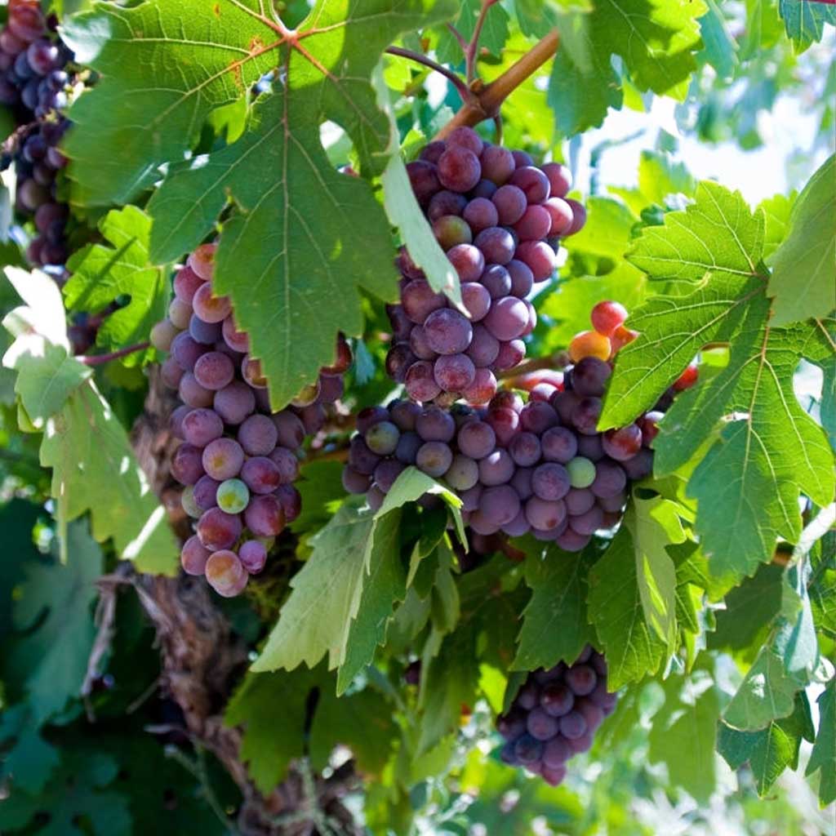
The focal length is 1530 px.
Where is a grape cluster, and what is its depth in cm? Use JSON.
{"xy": [521, 450], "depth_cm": 61.5}
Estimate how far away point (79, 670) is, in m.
0.847
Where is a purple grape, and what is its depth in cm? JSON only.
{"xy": [447, 331], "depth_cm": 55.6}
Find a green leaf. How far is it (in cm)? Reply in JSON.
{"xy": [57, 624], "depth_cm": 87.4}
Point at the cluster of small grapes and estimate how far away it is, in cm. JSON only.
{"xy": [232, 432], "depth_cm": 59.3}
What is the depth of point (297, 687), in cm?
81.1
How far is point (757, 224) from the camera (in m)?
0.594
